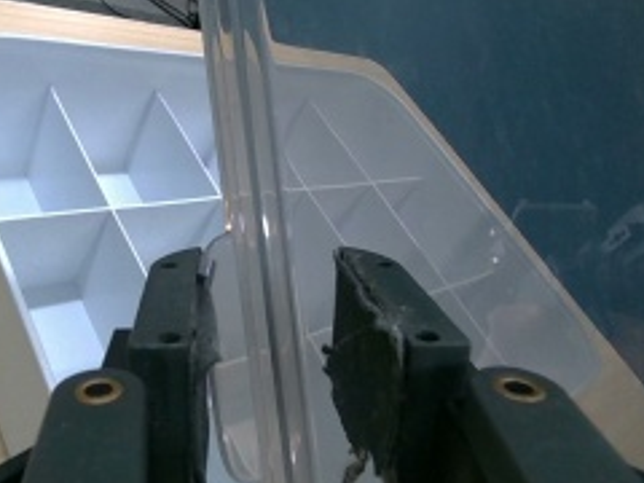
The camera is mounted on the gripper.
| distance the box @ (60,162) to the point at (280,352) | 8.0 inches |
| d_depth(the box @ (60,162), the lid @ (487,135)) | 2.1 inches |
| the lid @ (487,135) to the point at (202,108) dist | 6.9 inches |
